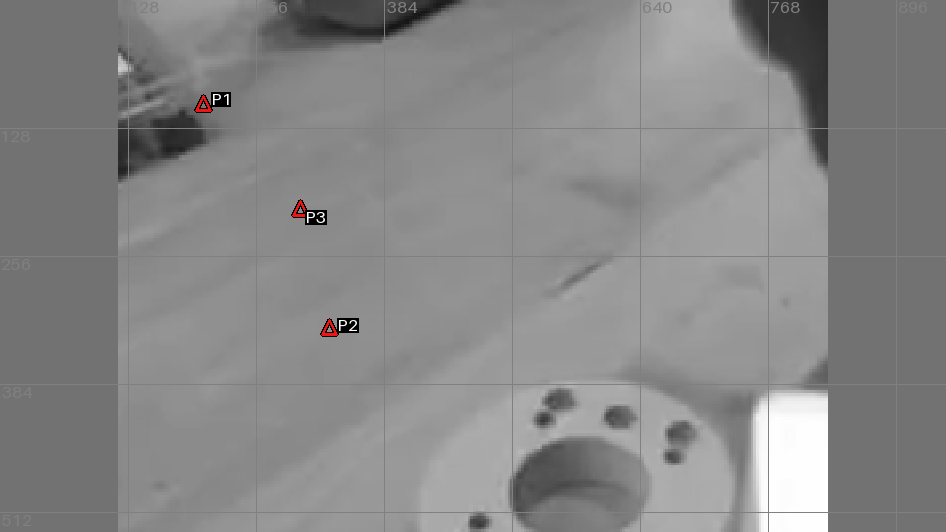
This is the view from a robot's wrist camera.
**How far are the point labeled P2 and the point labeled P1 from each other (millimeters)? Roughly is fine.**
Around 169 millimetres, point to point.

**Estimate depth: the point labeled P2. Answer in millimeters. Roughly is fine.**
Roughly 463 millimetres.

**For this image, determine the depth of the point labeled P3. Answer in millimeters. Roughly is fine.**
The camera is 520 millimetres from the point labeled P3.

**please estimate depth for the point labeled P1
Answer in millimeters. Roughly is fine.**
Estimated at 590 millimetres.

